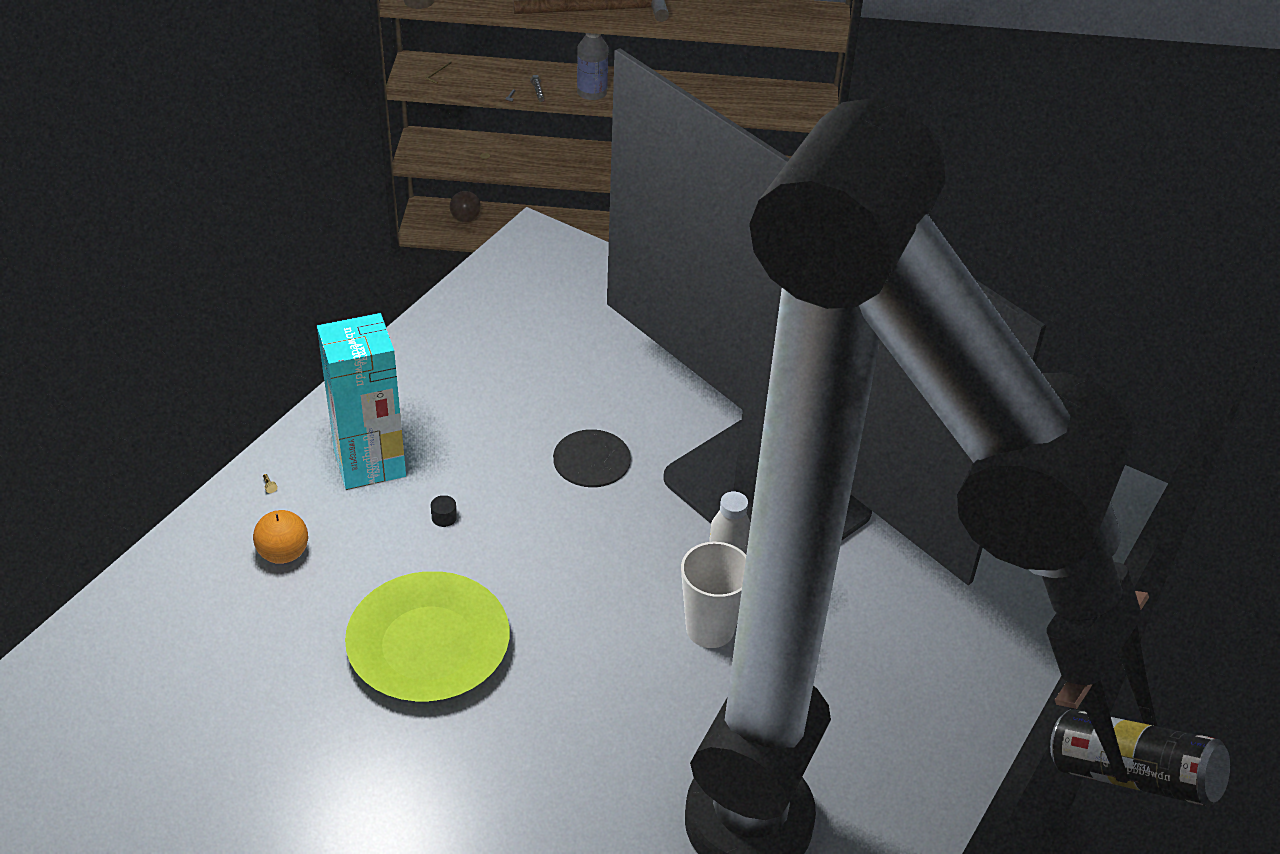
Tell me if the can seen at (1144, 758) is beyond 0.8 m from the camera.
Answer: Yep
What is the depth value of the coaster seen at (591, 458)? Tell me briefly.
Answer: About 2.00 m from the camera.
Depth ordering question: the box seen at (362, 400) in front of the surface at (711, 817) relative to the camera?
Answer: Nope
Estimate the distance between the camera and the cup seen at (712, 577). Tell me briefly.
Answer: Maybe 1.81 m.
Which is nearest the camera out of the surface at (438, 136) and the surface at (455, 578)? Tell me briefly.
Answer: The closer one is the surface at (455, 578).
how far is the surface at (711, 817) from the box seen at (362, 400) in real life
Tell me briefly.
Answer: Looks like 0.63 m.
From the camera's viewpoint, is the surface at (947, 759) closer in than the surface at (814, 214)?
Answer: Nope
